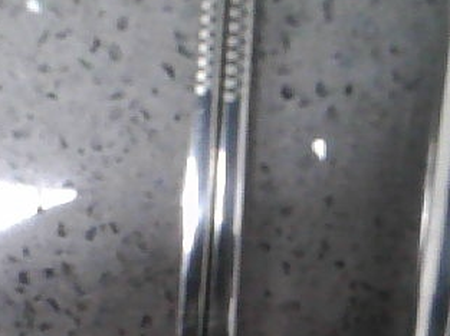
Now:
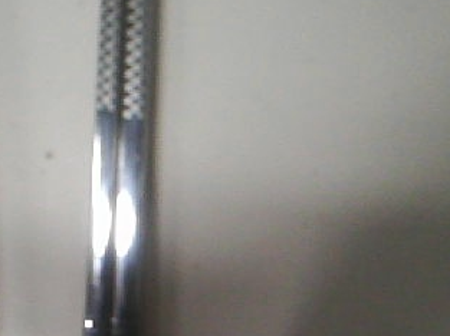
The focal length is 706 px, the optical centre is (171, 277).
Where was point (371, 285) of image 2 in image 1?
out of view
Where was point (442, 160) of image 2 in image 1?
out of view
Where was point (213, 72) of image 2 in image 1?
out of view
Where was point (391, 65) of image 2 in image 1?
out of view
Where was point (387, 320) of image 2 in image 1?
out of view
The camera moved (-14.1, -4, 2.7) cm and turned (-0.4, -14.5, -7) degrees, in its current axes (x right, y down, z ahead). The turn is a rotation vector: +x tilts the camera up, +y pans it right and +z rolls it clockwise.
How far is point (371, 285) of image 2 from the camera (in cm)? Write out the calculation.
In image 1: out of view, so can't triangulate
Depth by eye ≈ 11.5 cm
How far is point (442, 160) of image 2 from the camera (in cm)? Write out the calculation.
In image 1: out of view, so can't triangulate
Depth by eye ≈ 10.6 cm
